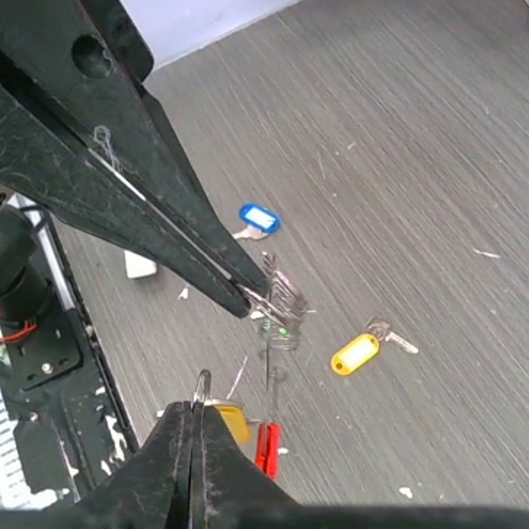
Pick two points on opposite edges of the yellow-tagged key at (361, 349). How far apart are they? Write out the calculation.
True size ≈ 5.0 cm
Endpoints: (334, 370), (377, 338)
Size in the image = √((377 − 334)² + (370 − 338)²) = 54 px
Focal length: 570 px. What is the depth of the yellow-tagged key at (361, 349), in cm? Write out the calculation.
Distance from the camera = focal length × true size ÷ size in the image = 570 × 5.0 ÷ 54 = 52.8 cm
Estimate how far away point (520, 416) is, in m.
0.474
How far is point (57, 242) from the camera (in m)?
0.655
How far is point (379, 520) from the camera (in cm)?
3.4
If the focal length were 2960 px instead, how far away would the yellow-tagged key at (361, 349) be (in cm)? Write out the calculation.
Distance from the camera = focal length × true size ÷ size in the image = 2960 × 5.0 ÷ 54 = 274.1 cm
